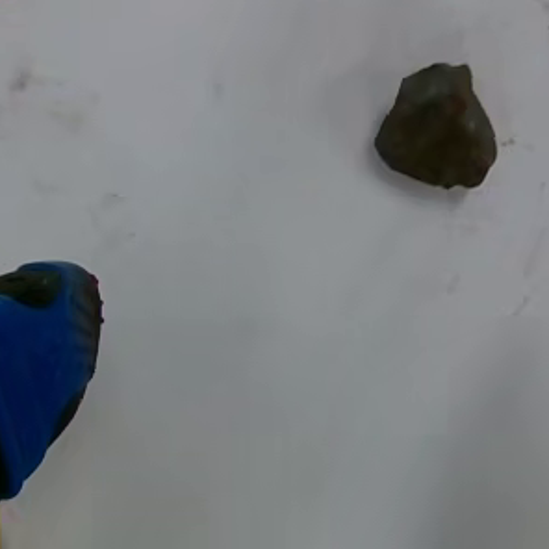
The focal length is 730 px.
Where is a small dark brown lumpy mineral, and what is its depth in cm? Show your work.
Position in the image: (436, 138)
Edges: (420, 180), (471, 75)
Size in pixels = sqrt((471 - 420)**2 + (180 - 75)**2) = 117 px
True size ~ 2.4 cm
Distance from the camera = focal length * true size / size in pixels = 730 * 2.4 / 117 = 15.0 cm
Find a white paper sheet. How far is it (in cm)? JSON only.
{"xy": [392, 451], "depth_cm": 18.8}
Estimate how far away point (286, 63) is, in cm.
16.1
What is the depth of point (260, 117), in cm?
16.3
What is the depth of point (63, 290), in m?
0.103
